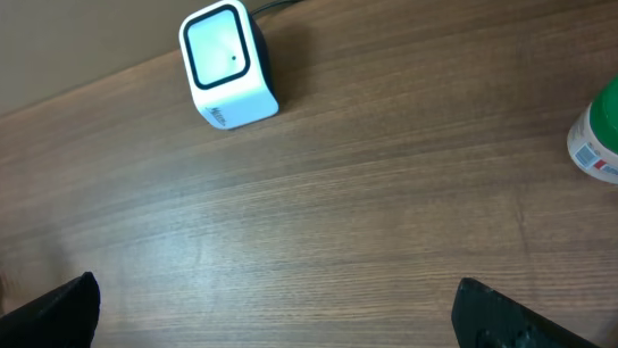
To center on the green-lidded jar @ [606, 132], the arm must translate right.
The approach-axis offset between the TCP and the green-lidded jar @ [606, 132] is 16 centimetres.
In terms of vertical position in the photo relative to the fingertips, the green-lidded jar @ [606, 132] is further up.
